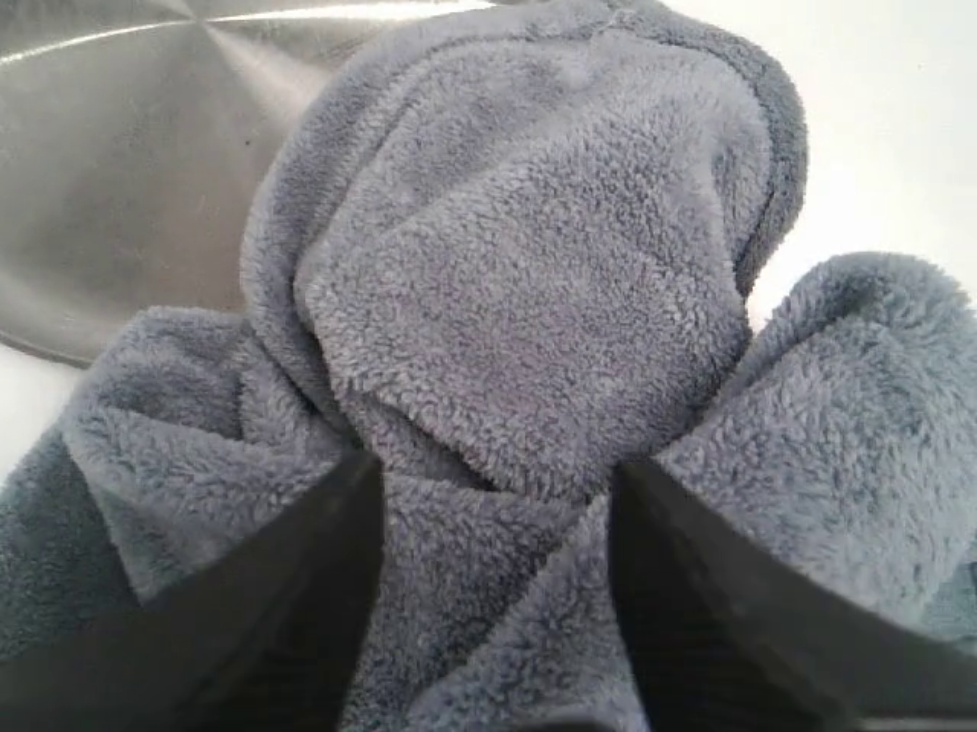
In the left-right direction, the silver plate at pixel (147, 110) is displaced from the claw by 12 cm left.
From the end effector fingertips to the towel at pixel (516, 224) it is 9 cm.
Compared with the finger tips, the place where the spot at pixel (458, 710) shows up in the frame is lower.
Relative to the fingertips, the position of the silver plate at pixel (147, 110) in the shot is higher.
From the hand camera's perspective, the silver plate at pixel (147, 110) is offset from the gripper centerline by 5 cm up.
